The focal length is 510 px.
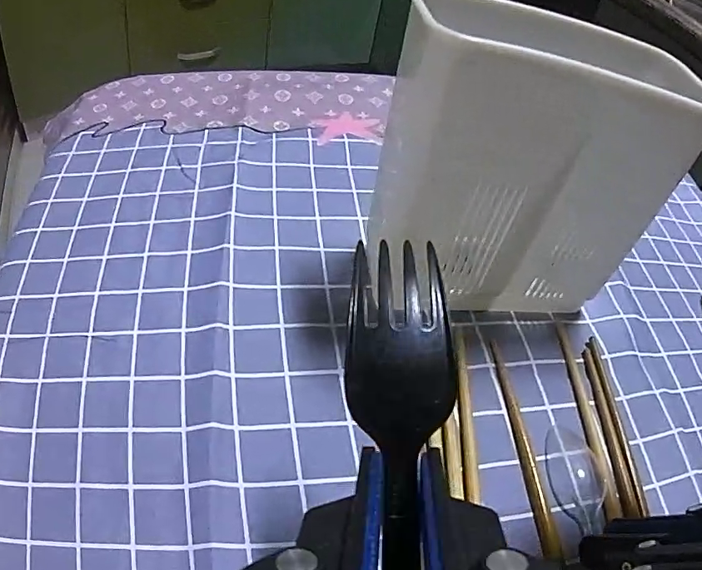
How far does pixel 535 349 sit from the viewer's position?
268 mm

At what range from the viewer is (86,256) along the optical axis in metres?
0.273

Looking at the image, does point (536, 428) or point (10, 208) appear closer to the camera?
point (536, 428)

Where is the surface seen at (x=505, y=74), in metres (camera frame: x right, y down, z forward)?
(0.051, -0.074, 0.161)

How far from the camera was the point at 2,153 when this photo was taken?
123.3 centimetres

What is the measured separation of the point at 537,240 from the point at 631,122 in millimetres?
75

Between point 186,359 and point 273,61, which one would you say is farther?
point 273,61

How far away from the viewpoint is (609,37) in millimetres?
202

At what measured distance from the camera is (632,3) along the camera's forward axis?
2.482 feet

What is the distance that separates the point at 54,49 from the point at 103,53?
6.53 inches

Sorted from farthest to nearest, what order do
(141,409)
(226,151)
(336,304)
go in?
(226,151) > (336,304) > (141,409)

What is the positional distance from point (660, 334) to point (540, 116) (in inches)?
7.80

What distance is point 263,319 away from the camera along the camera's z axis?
0.259m

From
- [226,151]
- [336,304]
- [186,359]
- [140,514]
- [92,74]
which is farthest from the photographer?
[92,74]

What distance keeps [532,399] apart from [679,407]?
4.06 inches

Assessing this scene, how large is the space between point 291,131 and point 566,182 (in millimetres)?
225

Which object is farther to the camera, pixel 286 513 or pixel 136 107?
pixel 136 107

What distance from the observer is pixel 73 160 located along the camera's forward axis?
328mm

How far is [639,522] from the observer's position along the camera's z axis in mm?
171

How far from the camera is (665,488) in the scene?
8.62 inches

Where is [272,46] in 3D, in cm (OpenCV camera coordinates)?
(-27.8, -81.9, 160.7)

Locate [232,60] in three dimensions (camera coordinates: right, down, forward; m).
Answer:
(-0.408, -0.764, 1.589)

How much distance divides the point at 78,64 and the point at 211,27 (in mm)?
439
